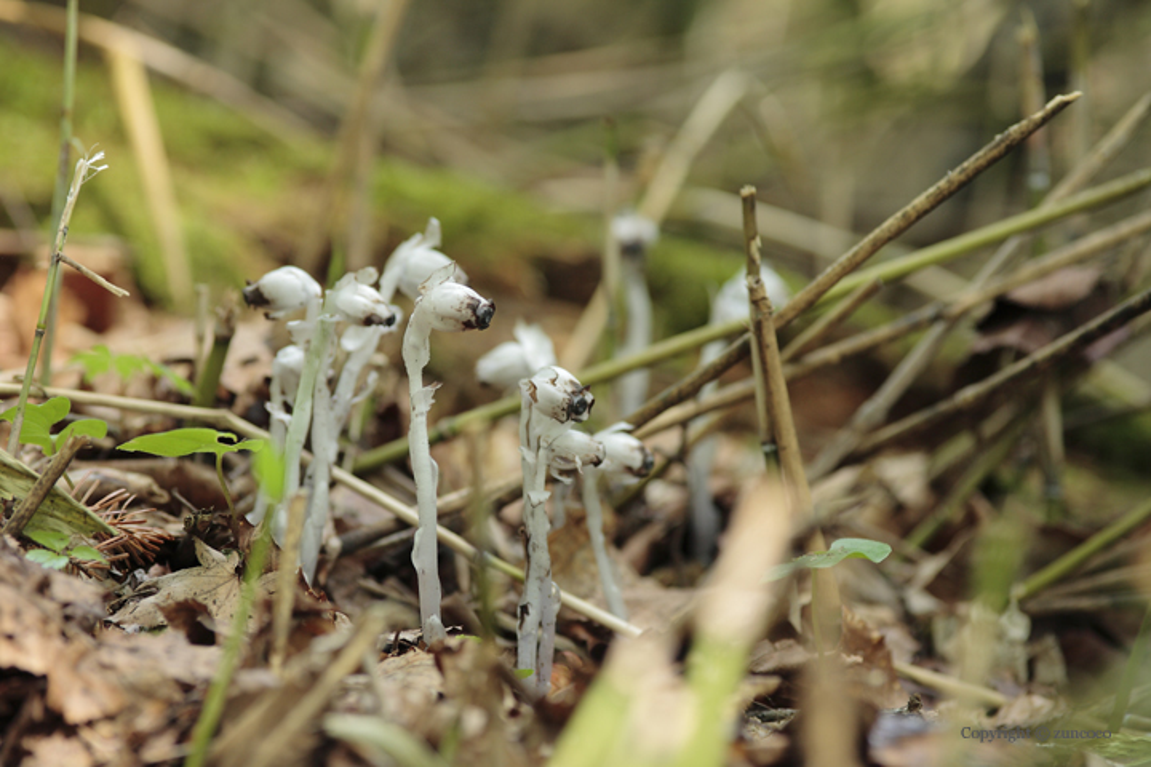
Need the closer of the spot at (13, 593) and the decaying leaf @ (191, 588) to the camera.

the spot at (13, 593)

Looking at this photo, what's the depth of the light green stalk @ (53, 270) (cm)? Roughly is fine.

25 centimeters

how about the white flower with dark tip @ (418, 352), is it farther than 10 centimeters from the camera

yes

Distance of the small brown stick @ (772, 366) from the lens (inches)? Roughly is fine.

11 inches

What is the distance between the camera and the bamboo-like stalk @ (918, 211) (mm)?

268 millimeters

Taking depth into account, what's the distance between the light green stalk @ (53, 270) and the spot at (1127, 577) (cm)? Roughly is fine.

35 centimeters

